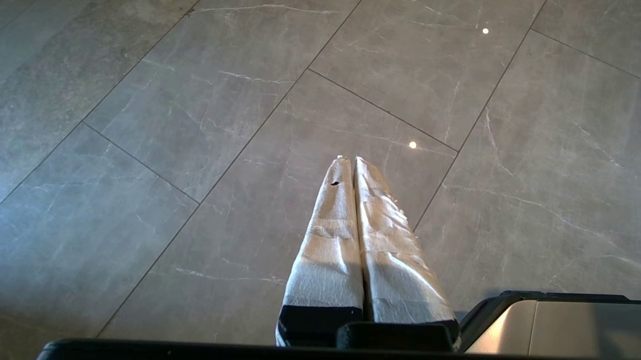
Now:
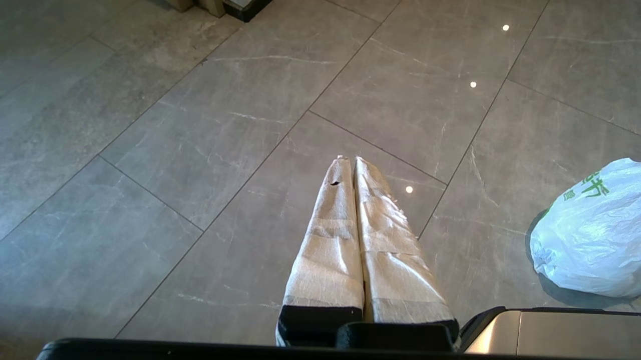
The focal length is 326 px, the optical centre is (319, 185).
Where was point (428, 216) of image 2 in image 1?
[437, 185]
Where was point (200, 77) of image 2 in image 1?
[187, 31]
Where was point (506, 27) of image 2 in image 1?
out of view
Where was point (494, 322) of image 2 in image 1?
[506, 312]
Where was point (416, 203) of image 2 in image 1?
[425, 172]
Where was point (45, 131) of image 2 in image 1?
[22, 95]
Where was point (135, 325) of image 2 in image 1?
[136, 299]
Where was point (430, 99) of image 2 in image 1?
[443, 54]
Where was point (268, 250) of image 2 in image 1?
[267, 222]
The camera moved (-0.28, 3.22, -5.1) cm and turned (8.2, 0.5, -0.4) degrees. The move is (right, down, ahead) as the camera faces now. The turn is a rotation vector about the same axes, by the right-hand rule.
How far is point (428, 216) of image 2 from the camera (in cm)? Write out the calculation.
Match in image 1: (437, 185)
Lens distortion: small
Without the rotation = (437, 185) rotated by (-8.2, -0.5, 0.4) degrees = (435, 233)
Parallax in y = 233 - 216 = 17 px
Pixels from centre = 233 - 185 = 48 px
Depth = (focal length · move down - pixels from centre · move ahead) / parallax = (326 · 3.22 - 48 · (-5.1)) / 17 = (1049.72 - (-244.8)) / 17 = 1294.52 / 17 = 76.1 cm
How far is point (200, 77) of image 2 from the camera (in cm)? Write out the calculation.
Match in image 1: (187, 31)
Lens distortion: small
Without the rotation = (187, 31) rotated by (-8.2, -0.5, 0.4) degrees = (192, 84)
Parallax in x = 192 - 200 = -8 px, too small to triangulate
Depth by eye ≈ 95.7 cm
